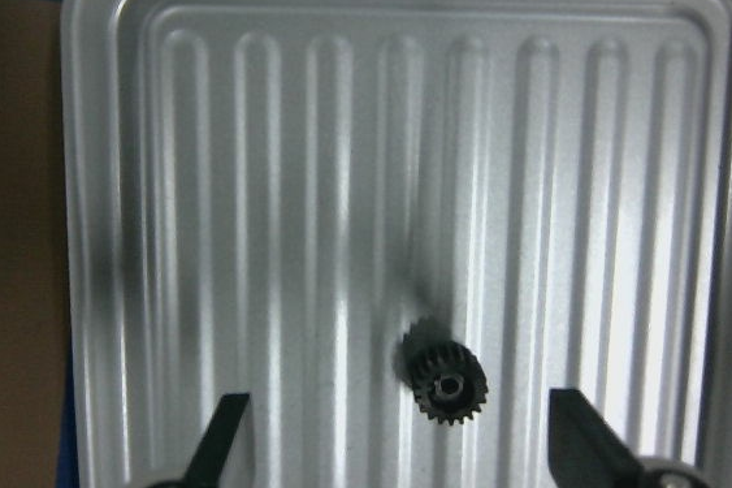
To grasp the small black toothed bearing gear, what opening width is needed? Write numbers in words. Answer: Two centimetres
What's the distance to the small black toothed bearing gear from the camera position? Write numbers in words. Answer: Eighteen centimetres
